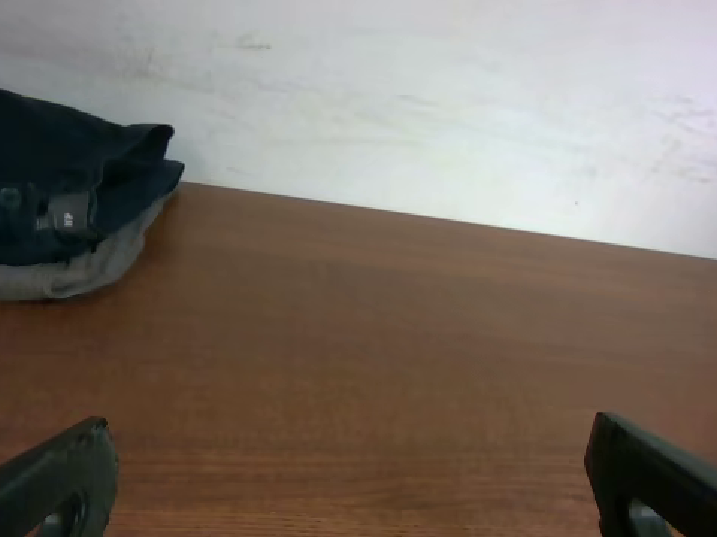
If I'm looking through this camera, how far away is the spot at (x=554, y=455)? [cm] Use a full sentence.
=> Along the camera's viewing axis, the spot at (x=554, y=455) is 33.4 centimeters out.
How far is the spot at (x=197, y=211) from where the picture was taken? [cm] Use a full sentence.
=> Along the camera's viewing axis, the spot at (x=197, y=211) is 54.1 centimeters out.
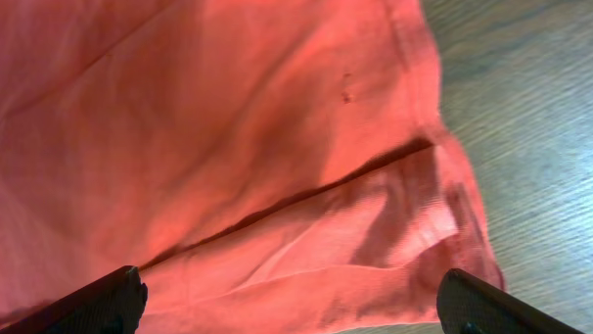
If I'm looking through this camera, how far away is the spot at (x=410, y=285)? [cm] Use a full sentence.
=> Along the camera's viewing axis, the spot at (x=410, y=285) is 16.5 centimeters out.
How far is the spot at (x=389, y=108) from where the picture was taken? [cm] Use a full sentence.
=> Along the camera's viewing axis, the spot at (x=389, y=108) is 15.1 centimeters out.
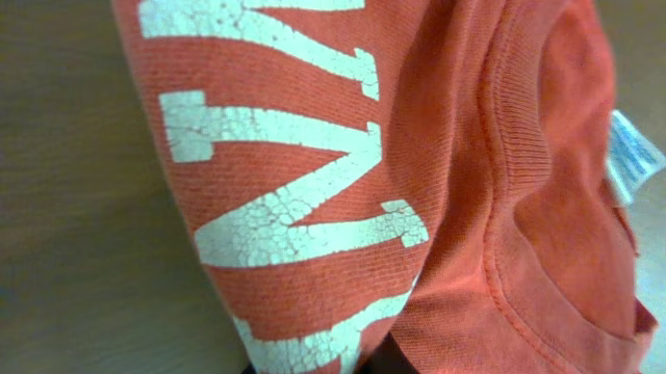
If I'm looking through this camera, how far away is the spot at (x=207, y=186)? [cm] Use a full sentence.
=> Along the camera's viewing axis, the spot at (x=207, y=186) is 7.5 centimeters out.
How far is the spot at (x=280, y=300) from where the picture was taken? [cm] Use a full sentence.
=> Along the camera's viewing axis, the spot at (x=280, y=300) is 7.0 centimeters out.
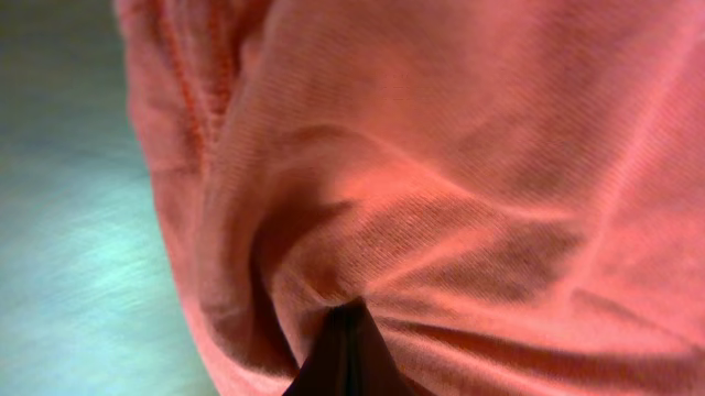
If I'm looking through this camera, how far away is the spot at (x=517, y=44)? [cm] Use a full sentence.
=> Along the camera's viewing axis, the spot at (x=517, y=44) is 7.3 centimeters out.
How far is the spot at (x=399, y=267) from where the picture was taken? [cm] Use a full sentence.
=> Along the camera's viewing axis, the spot at (x=399, y=267) is 8.8 centimeters out.
